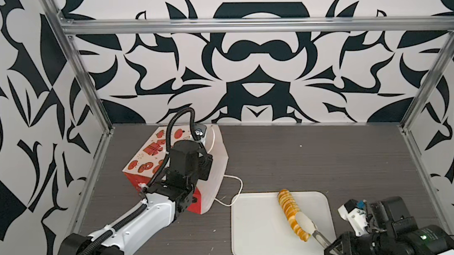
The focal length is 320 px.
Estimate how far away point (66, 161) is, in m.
1.013
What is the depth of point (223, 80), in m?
1.125
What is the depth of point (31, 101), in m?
0.846
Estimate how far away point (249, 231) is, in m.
0.937
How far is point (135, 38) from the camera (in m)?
1.003
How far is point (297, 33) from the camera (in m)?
1.000
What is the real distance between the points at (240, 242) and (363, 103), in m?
0.706
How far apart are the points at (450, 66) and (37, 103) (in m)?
1.259
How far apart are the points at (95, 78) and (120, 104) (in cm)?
13.2
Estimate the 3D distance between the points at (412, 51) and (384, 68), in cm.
9.4
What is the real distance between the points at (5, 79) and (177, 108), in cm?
54.2
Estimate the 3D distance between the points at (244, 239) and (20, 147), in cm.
64.2
